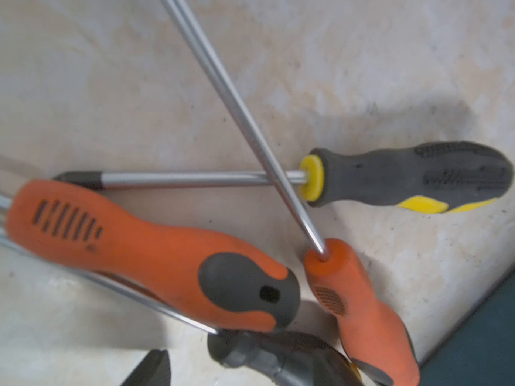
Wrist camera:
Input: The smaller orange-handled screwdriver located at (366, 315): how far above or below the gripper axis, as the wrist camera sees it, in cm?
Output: In the end effector's frame, the smaller orange-handled screwdriver located at (366, 315)'s up/down displacement from the approach line is 1.2 centimetres up.
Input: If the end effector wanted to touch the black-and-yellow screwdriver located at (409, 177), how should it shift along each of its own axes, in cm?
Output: Measured from the fingertips in the end effector's frame, the black-and-yellow screwdriver located at (409, 177) lies 5.7 centimetres right, 6.2 centimetres up and 1.4 centimetres forward.
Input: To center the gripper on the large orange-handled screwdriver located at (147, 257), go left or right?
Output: To grasp the large orange-handled screwdriver located at (147, 257), the jaws have to slide left.
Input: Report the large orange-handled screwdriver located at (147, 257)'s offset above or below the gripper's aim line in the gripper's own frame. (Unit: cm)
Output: For the arm to point straight at the large orange-handled screwdriver located at (147, 257), its up/down shift in the gripper's own frame is 5.0 centimetres up.
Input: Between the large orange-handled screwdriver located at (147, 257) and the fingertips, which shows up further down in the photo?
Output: In the photo, the fingertips appear further down.
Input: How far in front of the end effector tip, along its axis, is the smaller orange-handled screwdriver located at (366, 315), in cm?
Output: The fingertips would draw level with the smaller orange-handled screwdriver located at (366, 315) after a forward move of 0.8 centimetres.
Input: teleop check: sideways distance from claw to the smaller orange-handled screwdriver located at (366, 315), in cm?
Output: The left-right offset of the smaller orange-handled screwdriver located at (366, 315) with respect to the end effector is 5.2 centimetres right.
